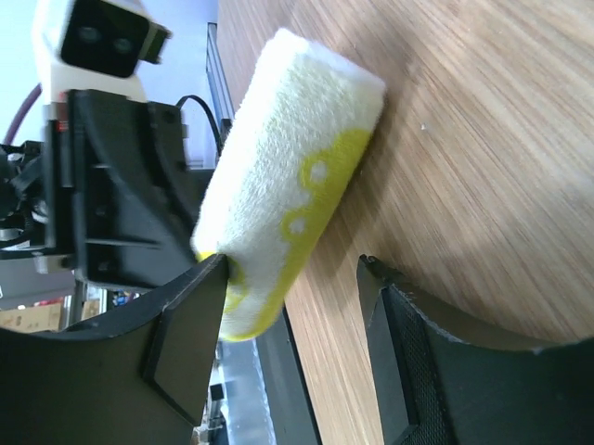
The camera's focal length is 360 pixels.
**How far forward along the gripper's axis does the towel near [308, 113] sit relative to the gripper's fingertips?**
24 millimeters

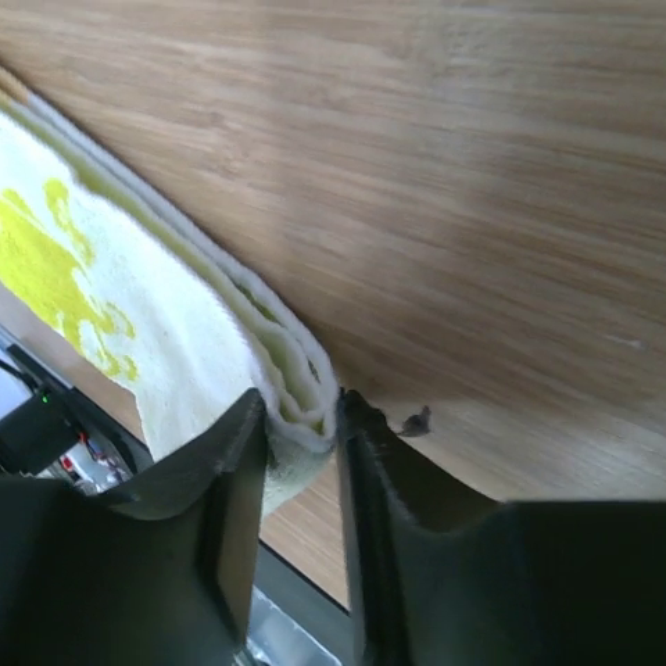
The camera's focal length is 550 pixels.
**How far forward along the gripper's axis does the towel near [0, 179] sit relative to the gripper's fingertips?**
79 millimeters

